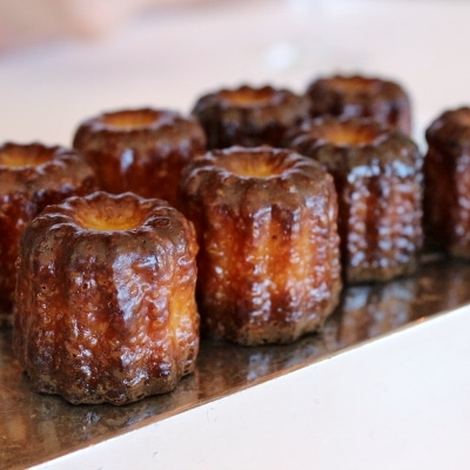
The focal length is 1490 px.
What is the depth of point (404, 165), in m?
0.486
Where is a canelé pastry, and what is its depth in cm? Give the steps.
Position in the image: (107, 300)
Endpoints: (93, 401), (121, 194)
Size in pixels = √((121 - 93)² + (401 - 194)²) = 209 px
Actual size ≈ 5.8 cm
Distance = focal length × actual size / size in pixels = 1490 × 5.8 / 209 = 41.3 cm
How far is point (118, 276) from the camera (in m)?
0.407
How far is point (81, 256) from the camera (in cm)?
40.8
